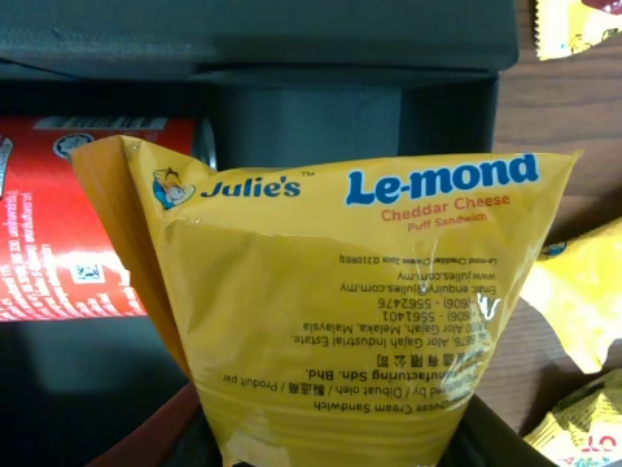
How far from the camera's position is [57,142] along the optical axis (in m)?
0.118

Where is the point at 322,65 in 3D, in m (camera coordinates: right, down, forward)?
(0.003, -0.040, 0.100)

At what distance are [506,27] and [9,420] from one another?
25.8 centimetres

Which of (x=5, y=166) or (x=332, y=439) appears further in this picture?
(x=5, y=166)

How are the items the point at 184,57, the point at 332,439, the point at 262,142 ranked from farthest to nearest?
the point at 262,142 > the point at 184,57 > the point at 332,439

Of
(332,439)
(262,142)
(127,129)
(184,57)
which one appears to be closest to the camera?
(332,439)

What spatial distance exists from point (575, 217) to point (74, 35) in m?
0.221

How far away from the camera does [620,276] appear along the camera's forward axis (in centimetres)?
18.4

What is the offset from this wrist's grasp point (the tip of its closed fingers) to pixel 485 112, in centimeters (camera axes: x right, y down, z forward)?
(4.3, -6.6, 1.3)

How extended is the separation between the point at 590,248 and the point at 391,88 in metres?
0.119

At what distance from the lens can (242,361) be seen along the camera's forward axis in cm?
6.7

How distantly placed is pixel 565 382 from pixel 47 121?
10.94 inches

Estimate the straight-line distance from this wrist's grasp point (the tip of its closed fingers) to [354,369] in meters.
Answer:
0.035

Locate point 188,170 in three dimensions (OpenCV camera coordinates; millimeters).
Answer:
(-21, -11, 74)

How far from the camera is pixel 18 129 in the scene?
12.1 centimetres

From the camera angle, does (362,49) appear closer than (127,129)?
Yes

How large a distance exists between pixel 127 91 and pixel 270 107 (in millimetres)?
57

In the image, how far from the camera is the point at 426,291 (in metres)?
0.061

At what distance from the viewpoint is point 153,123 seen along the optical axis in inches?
4.97

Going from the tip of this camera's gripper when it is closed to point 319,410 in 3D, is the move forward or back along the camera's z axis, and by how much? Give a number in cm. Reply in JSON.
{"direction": "back", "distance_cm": 3.1}

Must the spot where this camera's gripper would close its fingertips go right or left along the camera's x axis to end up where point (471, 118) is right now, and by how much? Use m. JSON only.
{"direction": "right", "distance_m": 0.043}

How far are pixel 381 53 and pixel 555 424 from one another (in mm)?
207

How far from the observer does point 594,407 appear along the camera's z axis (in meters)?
0.221

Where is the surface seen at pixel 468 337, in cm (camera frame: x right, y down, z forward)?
(2.3, 1.5, 6.1)

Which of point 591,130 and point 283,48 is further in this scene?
point 591,130

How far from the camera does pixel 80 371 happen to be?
200 mm

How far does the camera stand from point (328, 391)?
6.4 cm
